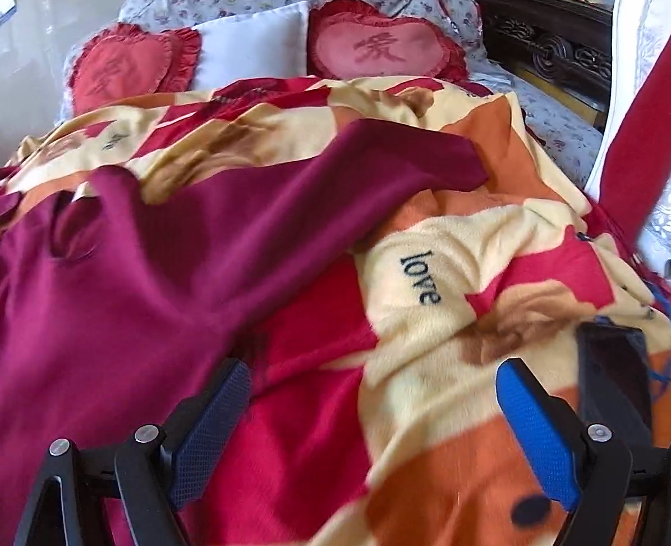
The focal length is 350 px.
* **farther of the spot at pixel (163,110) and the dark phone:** The spot at pixel (163,110).
